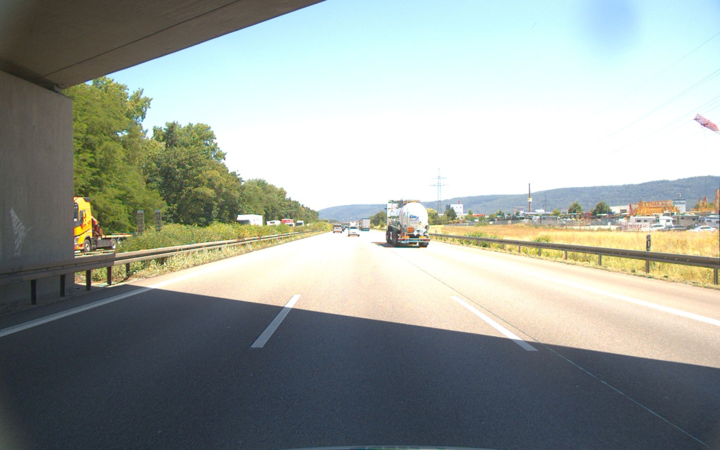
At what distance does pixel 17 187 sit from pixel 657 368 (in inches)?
492

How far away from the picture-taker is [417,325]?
930 centimetres

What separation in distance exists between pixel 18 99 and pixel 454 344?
10.8m

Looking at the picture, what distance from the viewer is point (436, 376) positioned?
6.18 meters

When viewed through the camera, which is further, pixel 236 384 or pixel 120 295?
pixel 120 295

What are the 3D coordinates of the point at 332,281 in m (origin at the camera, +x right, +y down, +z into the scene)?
(-0.90, 1.58, 16.56)

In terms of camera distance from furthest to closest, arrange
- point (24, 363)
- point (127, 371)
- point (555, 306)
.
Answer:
point (555, 306), point (24, 363), point (127, 371)

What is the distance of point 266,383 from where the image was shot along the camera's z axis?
5.81m

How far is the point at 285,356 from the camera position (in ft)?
23.1

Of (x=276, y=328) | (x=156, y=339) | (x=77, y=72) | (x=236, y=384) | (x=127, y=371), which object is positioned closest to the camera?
(x=236, y=384)

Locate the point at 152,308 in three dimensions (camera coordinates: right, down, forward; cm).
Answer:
(-382, 149, 1083)

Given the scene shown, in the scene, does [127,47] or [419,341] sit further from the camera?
[127,47]

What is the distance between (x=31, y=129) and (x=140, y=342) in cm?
803

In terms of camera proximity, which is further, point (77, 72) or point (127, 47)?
point (77, 72)

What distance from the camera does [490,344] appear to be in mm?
7828

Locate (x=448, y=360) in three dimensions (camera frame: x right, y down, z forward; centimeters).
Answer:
(94, 151, 690)

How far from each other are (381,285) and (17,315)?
828 centimetres

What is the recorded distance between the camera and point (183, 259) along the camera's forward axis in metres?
21.1

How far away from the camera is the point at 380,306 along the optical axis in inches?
454

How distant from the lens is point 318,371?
643cm

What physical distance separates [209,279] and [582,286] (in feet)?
32.8

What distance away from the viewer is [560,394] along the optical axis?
5.64 m

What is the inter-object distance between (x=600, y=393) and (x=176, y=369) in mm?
4259
